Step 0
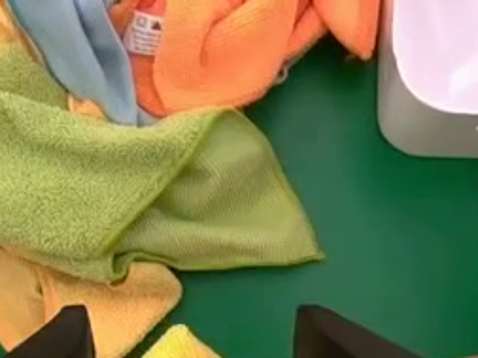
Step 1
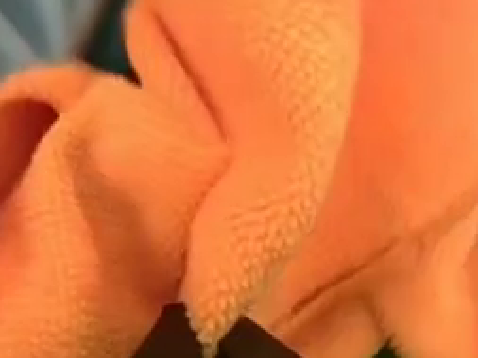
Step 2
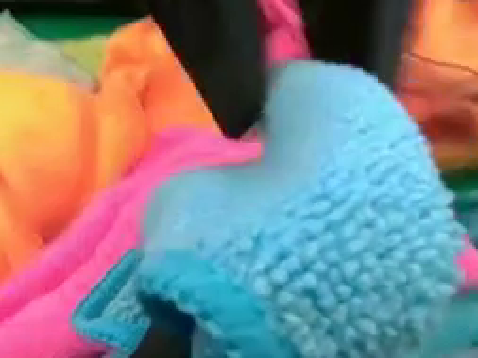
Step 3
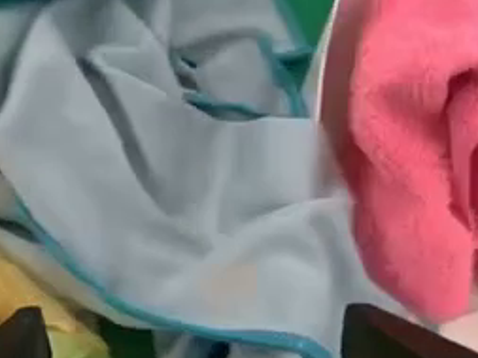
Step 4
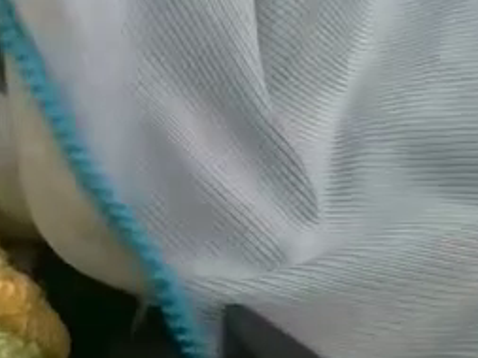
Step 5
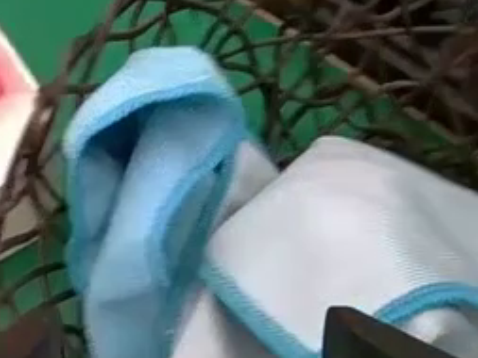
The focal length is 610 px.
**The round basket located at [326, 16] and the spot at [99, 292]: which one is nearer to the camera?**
The spot at [99, 292]

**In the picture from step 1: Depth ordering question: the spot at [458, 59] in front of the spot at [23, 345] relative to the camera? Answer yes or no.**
No

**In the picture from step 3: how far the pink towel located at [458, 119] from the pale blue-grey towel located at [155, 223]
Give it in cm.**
12.6 cm

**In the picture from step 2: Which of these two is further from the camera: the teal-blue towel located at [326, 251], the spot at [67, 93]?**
The spot at [67, 93]

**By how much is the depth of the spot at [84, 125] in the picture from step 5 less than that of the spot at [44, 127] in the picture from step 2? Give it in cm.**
14.7 cm

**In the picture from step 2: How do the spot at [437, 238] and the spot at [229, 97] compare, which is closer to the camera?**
The spot at [437, 238]

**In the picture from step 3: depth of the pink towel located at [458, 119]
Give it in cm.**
24.3 cm

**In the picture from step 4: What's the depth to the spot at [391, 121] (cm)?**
13.2 cm

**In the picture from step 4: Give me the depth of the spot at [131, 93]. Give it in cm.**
10.2 cm

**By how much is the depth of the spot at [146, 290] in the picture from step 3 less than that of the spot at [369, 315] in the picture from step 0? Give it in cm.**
8.3 cm

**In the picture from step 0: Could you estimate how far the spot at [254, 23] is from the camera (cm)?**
32.3 cm

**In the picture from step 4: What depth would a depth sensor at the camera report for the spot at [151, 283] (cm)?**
9.8 cm

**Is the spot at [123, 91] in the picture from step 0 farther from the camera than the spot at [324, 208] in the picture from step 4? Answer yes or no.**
Yes

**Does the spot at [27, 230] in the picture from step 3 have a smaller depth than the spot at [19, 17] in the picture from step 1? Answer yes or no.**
No

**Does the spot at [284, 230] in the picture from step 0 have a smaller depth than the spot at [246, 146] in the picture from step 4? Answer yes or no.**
No

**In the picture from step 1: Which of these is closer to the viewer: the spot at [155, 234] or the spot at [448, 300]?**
The spot at [155, 234]

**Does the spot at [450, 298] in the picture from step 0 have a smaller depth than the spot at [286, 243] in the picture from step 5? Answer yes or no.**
No

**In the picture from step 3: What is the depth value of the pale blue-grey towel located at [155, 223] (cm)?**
27.1 cm

